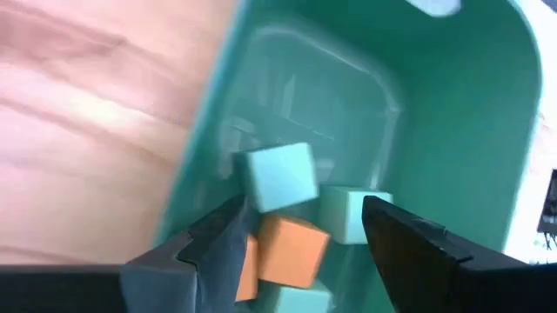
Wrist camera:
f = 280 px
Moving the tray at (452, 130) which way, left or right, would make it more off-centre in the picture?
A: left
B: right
B: right

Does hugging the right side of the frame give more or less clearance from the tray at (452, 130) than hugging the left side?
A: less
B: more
A: less

